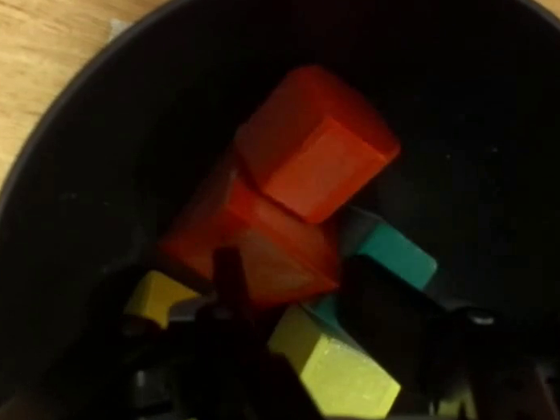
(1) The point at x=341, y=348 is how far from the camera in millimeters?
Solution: 167 mm
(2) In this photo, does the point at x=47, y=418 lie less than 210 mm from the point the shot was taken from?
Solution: yes
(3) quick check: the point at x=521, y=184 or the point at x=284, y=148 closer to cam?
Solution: the point at x=284, y=148
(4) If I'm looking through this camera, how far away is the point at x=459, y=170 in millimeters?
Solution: 193 mm
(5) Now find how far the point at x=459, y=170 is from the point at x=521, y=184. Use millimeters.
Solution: 17 mm
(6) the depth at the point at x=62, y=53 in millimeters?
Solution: 171 mm
